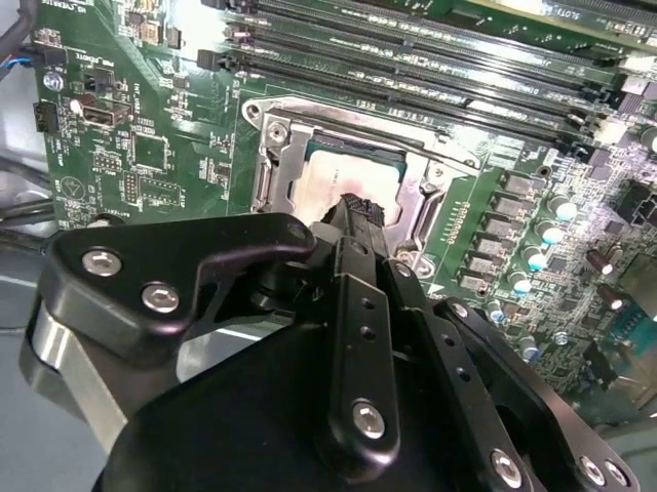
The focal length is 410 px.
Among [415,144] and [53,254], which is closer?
[53,254]

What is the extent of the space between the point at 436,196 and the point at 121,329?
14.3 cm

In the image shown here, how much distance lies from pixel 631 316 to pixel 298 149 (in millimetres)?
181

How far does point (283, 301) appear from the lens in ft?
0.356

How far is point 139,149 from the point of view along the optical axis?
18.6cm

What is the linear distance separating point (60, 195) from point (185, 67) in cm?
9.7

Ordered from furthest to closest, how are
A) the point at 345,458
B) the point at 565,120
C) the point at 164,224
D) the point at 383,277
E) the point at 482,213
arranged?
the point at 482,213 → the point at 565,120 → the point at 383,277 → the point at 164,224 → the point at 345,458

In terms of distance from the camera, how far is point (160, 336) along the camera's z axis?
6.6cm

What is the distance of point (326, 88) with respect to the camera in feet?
0.534

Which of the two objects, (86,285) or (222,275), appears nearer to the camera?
(86,285)

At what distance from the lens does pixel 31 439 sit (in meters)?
0.159

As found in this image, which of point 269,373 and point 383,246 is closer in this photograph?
point 269,373

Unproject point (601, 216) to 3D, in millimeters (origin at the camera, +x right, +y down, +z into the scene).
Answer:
(122, -12, 179)

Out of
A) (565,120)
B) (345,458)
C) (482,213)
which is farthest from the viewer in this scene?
(482,213)

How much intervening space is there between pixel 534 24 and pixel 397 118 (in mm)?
57

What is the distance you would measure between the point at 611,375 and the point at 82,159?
27.5 centimetres

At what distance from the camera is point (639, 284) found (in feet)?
0.597

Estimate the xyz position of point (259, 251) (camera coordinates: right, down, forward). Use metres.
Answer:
(-0.016, 0.002, 0.096)

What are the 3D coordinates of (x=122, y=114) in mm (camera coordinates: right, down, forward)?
(-87, -56, 173)

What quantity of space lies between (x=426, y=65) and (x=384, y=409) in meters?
0.133

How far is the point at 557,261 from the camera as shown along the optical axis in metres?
0.192

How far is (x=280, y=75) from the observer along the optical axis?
162mm

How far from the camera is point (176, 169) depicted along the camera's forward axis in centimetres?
18.9
